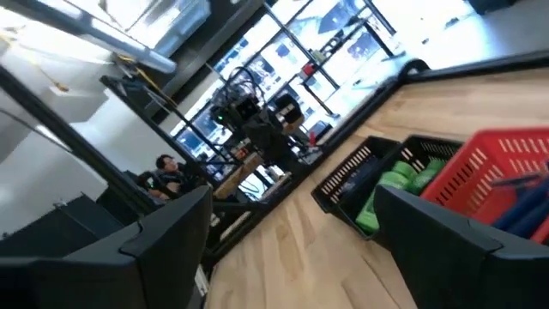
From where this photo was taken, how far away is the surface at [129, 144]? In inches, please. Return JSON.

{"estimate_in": 157.5}

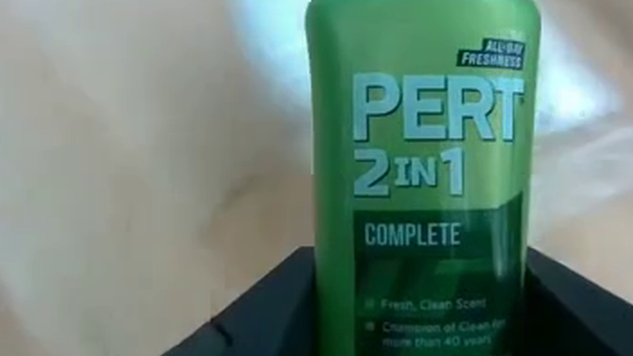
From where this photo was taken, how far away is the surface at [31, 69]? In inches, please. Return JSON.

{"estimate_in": 6.4}

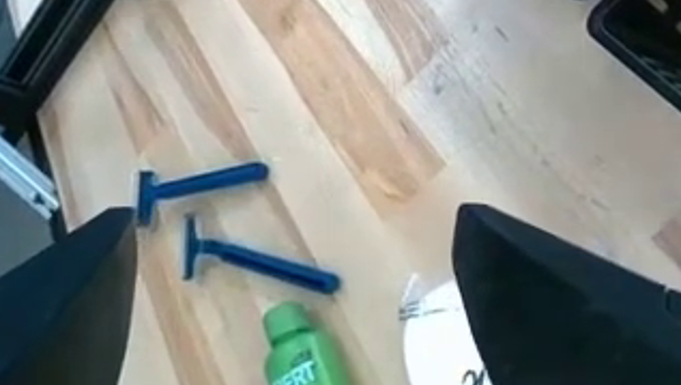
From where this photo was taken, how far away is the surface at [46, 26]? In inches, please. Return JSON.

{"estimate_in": 23.4}

